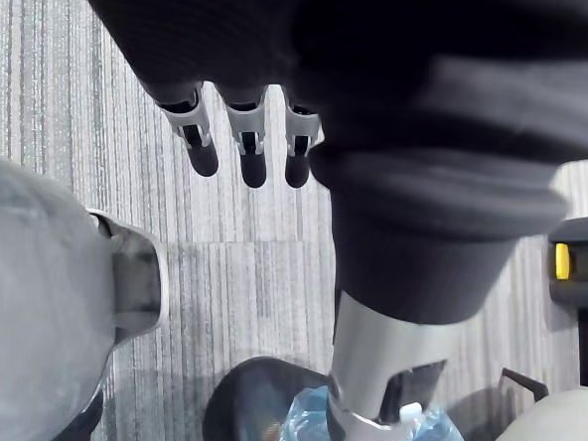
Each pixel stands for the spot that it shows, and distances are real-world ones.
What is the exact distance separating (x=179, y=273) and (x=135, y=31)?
1.286ft

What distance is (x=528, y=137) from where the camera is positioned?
44mm

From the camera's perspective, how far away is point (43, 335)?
149 millimetres

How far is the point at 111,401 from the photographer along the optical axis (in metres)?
0.369

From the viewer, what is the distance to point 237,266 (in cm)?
45.7

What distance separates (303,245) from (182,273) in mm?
197

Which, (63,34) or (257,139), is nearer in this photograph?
(257,139)

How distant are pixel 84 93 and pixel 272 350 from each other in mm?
430

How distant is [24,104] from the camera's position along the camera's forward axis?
0.353 meters

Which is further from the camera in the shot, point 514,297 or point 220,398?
point 514,297

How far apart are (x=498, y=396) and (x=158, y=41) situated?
3.554 feet

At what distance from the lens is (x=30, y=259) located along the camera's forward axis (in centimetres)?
15.0

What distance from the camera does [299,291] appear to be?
505 millimetres

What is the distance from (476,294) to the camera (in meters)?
0.064

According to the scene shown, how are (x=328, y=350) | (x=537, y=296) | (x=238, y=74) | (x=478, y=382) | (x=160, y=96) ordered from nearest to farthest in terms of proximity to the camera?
(x=238, y=74)
(x=160, y=96)
(x=328, y=350)
(x=478, y=382)
(x=537, y=296)

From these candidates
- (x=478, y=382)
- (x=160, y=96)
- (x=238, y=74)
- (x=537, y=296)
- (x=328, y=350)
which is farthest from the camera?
(x=537, y=296)

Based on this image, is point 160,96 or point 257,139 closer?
point 160,96

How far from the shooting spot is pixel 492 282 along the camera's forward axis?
6.5cm

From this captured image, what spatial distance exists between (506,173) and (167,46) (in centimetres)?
7.1

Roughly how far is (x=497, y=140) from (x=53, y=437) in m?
0.225

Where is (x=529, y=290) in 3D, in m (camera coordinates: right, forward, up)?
(0.782, 0.950, -0.232)

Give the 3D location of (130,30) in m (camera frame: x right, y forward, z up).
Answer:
(-0.033, 0.063, 0.038)

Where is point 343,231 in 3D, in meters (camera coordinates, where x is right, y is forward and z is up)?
(0.011, 0.065, -0.003)
